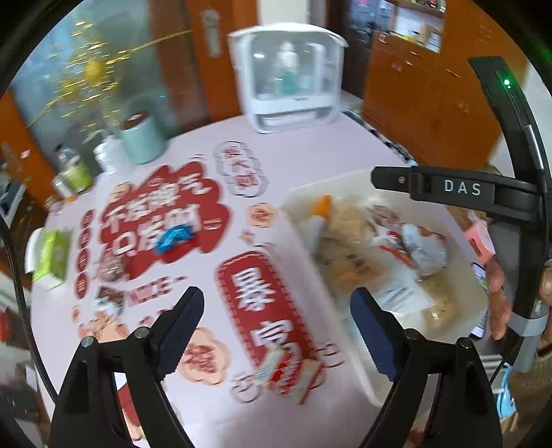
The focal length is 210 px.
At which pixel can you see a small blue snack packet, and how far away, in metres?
(174, 237), 0.346 metres

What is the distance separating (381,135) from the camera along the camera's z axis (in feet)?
5.729

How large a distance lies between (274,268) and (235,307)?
87 millimetres

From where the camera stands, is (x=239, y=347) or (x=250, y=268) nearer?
(x=239, y=347)

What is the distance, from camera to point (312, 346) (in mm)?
269

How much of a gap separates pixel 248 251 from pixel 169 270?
14.7 centimetres

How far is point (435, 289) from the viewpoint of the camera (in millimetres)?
264

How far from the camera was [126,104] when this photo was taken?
43.1 centimetres

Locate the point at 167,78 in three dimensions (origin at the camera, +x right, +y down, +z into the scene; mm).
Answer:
(-316, -457, 440)

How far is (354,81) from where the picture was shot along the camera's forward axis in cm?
219.3

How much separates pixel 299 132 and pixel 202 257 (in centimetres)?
41.9

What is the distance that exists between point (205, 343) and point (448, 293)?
0.406 meters

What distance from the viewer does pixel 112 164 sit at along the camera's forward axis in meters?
0.452

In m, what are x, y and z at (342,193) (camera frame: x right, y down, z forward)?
(0.117, -0.070, 0.349)

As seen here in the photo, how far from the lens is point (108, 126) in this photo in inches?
17.36

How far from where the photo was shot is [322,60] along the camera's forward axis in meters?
0.379

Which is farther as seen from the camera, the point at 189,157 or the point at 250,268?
the point at 189,157

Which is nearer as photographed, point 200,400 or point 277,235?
point 200,400
